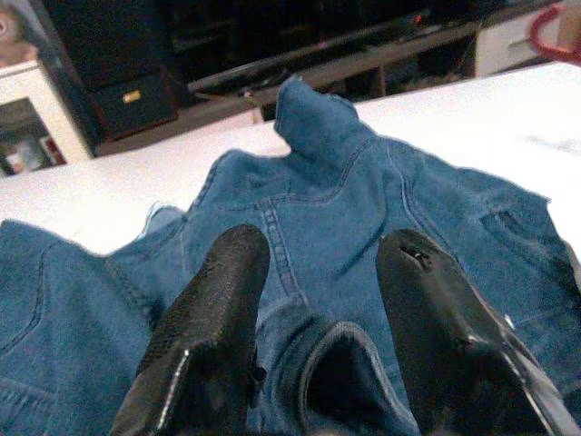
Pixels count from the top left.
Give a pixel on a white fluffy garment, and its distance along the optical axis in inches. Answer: not in the image
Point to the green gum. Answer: no green gum in view
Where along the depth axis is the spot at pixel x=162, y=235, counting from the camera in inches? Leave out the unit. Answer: 11.2
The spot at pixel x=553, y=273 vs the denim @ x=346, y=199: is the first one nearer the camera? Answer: yes
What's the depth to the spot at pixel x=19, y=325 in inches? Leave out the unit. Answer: 8.2
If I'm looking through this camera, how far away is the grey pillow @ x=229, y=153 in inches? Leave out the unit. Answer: grey pillow not found
